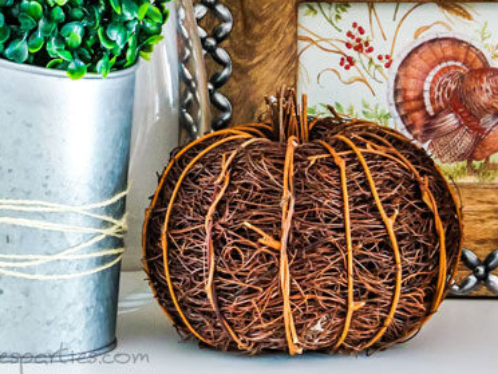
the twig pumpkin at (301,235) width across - 0.167 meters.
